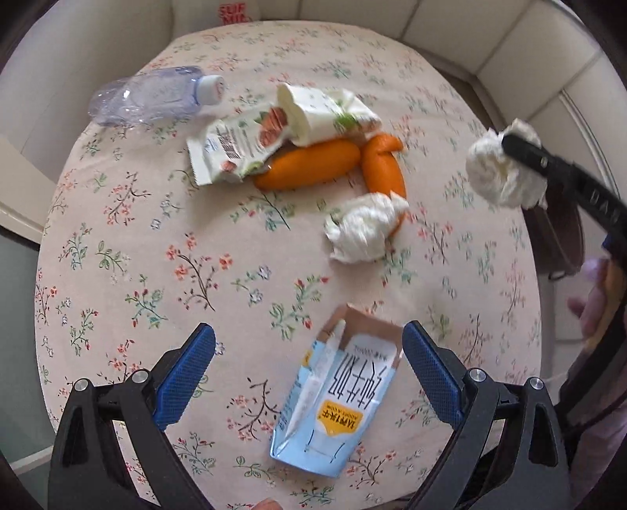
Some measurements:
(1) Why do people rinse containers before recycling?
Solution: Rinsing removes food residue that can cause smells, attract pests and contaminate other recyclables.
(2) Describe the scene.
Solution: A rounded surface covered in a floral cloth holds a clear bottle, a blue carton, crumpled packaging, white wads and orange carrot-like items. A gripper with blue pads reaches in from the bottom, while a black tool at the right holds another crumpled white wad. Pale padded seating surrounds the surface.
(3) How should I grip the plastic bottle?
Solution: Close the jaws gently around its body, since thin plastic can crumple or slip if squeezed too hard.
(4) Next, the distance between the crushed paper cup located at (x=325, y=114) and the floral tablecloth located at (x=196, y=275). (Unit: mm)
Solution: ~154 millimeters.
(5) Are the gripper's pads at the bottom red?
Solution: No, the pads on the gripper at the bottom are blue.
